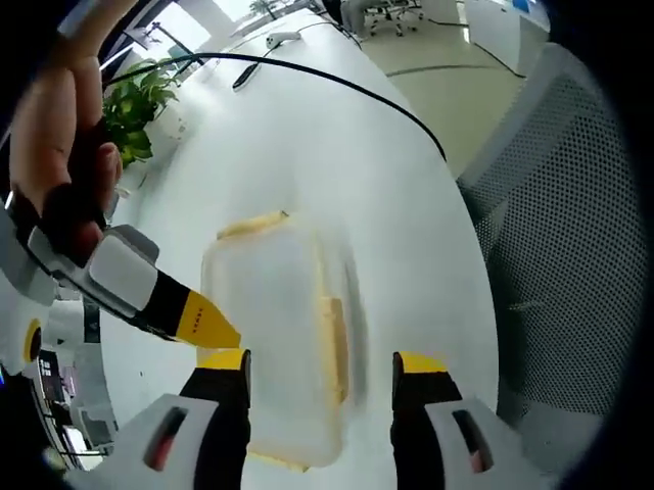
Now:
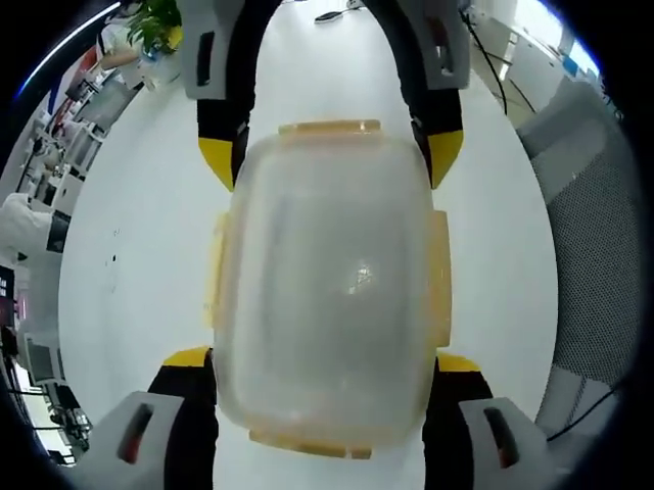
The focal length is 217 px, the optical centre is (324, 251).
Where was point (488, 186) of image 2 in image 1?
[381, 325]
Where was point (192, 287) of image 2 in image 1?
hidden
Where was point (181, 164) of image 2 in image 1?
hidden
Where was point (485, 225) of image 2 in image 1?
[371, 375]
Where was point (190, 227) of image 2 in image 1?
[178, 364]
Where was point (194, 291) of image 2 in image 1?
hidden
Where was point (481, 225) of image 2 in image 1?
[365, 375]
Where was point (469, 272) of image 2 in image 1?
[350, 417]
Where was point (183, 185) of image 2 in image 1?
hidden
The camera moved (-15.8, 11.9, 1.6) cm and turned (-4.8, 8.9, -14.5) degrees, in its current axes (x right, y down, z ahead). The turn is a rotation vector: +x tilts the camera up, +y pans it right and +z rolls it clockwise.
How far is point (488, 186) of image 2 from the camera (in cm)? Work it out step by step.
In image 1: (381, 325)
Lens distortion: too large to triangulate
Depth ≈ 16.2 cm
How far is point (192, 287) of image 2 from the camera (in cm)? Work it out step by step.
In image 1: hidden, so can't triangulate
Depth ≈ 18.8 cm
